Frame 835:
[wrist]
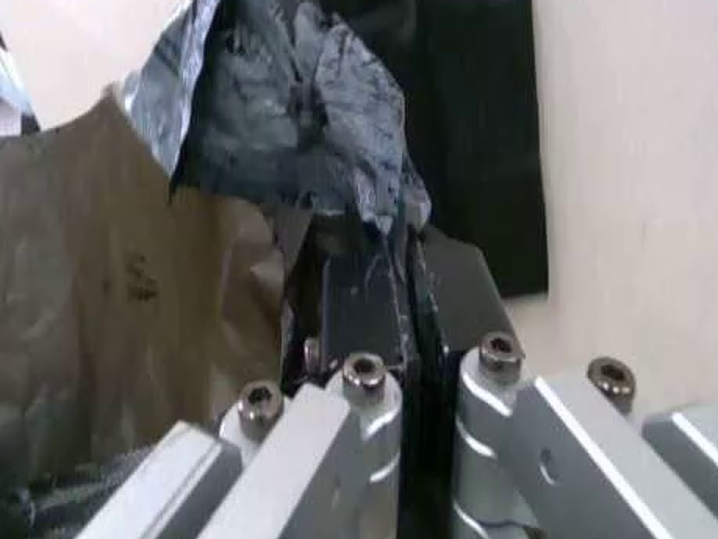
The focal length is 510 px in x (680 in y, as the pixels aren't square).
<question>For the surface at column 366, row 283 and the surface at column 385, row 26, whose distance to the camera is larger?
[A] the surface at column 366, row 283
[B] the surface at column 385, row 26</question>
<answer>B</answer>
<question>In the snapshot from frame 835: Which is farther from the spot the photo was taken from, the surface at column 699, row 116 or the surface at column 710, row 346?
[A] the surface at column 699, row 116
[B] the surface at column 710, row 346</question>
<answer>B</answer>
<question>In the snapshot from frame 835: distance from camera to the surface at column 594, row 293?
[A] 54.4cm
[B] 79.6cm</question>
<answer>A</answer>
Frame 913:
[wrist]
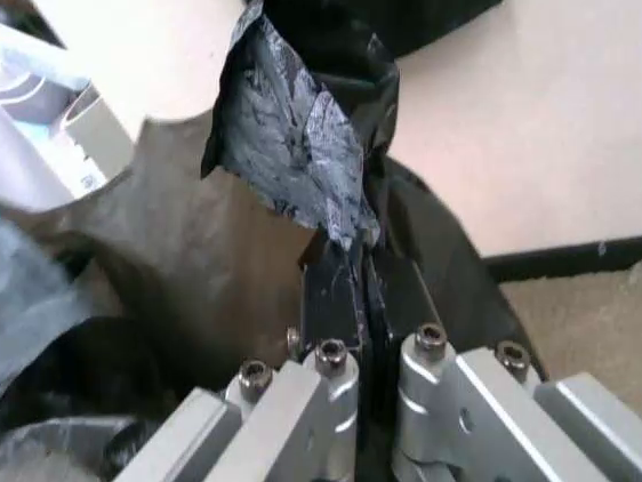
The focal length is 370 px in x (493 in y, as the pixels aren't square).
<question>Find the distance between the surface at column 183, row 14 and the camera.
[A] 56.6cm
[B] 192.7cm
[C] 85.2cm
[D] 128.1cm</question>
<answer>A</answer>
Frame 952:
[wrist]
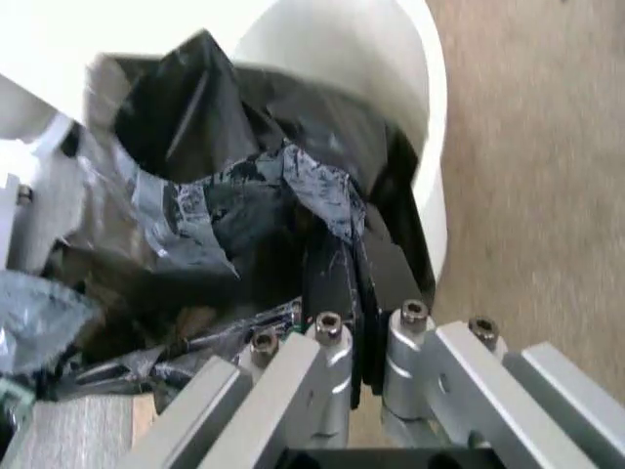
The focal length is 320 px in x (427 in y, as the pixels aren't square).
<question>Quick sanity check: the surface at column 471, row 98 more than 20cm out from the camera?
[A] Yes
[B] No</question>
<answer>A</answer>
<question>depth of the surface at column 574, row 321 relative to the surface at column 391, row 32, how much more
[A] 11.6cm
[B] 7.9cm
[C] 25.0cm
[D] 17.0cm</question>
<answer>B</answer>
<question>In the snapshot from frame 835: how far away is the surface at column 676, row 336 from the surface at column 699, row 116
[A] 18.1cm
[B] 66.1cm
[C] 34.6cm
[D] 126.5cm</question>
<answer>A</answer>
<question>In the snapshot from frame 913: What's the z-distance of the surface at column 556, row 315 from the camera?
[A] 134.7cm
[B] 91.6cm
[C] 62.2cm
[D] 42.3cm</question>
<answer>C</answer>
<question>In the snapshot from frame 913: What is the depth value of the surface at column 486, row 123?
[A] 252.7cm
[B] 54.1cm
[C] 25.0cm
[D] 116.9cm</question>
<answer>B</answer>
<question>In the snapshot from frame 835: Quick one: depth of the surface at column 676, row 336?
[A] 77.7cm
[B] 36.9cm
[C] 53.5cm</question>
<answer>C</answer>
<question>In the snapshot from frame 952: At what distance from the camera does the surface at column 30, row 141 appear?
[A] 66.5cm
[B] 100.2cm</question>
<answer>B</answer>
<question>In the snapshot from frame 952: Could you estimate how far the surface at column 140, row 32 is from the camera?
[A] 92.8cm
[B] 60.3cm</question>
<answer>B</answer>
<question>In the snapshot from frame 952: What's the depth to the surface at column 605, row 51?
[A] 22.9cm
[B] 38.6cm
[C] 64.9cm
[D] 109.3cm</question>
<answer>B</answer>
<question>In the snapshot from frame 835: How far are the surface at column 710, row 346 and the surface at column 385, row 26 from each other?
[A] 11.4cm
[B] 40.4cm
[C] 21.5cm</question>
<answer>B</answer>
